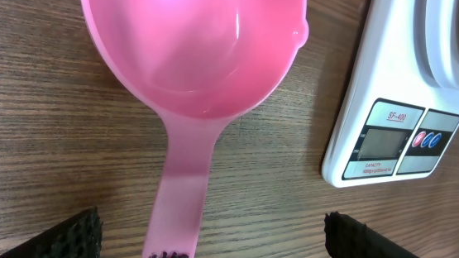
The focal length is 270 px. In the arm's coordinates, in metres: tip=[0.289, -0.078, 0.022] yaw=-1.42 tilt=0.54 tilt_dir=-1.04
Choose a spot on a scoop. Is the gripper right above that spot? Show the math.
Scoop: pixel (199, 40)
Where the gripper would land: (210, 218)
Gap right in the image ~ 0.009 m (measured in the arm's xy plane; from this camera angle, the point appears left of the landing spot)
Gap up in the image ~ 0.064 m
Image right, in the arm's axes = (cos(yaw), sin(yaw)) = (cos(-1.42), sin(-1.42)) = (0.150, -0.989)
Image up, in the arm's axes = (-sin(yaw), cos(yaw)) = (0.989, 0.150)
Move = gap right * image right + gap up * image up = 0.009 * (0.150, -0.989) + 0.064 * (0.989, 0.150) = (0.065, 0.001) m
Goal = tip + move = (0.289, -0.078) + (0.065, 0.001) = (0.354, -0.077) m
Length of the move = sqrt(0.065**2 + 0.001**2) = 0.065 m
Lined up (within 0.02 m)? 0.065 >= 0.02, so no
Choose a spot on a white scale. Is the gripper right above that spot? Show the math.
White scale: pixel (418, 74)
Where the gripper would land: (210, 218)
Gap right in the image ~ 0.154 m
Gap up in the image ~ 0.049 m
Image right, in the arm's axes = (cos(yaw), sin(yaw)) = (cos(-1.42), sin(-1.42)) = (0.150, -0.989)
Image up, in the arm's axes = (-sin(yaw), cos(yaw)) = (0.989, 0.150)
Move = gap right * image right + gap up * image up = 0.154 * (0.150, -0.989) + 0.049 * (0.989, 0.150) = (0.072, -0.145) m
Goal = tip + move = (0.289, -0.078) + (0.072, -0.145) = (0.361, -0.223) m
Length of the move = sqrt(0.072**2 + (-0.145)**2) = 0.162 m
Lined up (within 0.02 m)? 0.162 >= 0.02, so no
